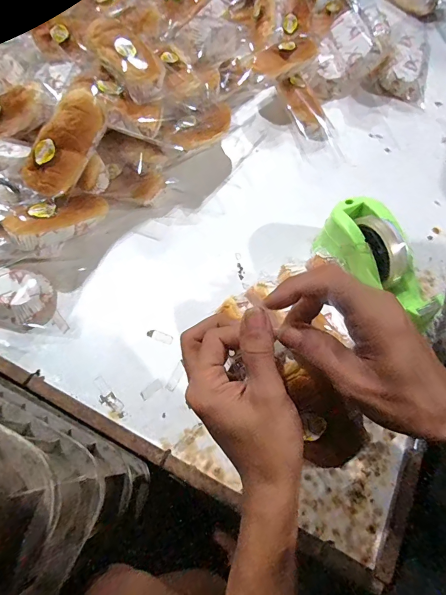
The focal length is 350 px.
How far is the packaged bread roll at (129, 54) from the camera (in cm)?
52.6
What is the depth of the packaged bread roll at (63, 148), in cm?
49.1
